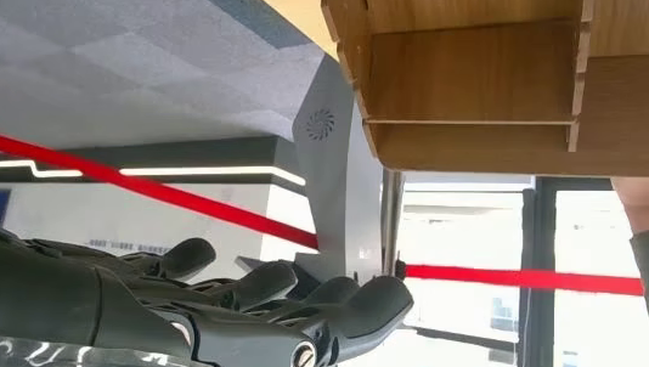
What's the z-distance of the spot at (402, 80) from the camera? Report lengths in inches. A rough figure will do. 12 in.
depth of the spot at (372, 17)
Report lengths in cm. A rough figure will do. 29 cm.
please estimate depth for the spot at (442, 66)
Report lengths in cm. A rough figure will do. 30 cm.
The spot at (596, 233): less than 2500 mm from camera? No.
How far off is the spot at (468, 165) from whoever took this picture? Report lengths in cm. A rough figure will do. 31 cm.
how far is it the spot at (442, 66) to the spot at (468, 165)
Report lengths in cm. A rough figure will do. 6 cm.
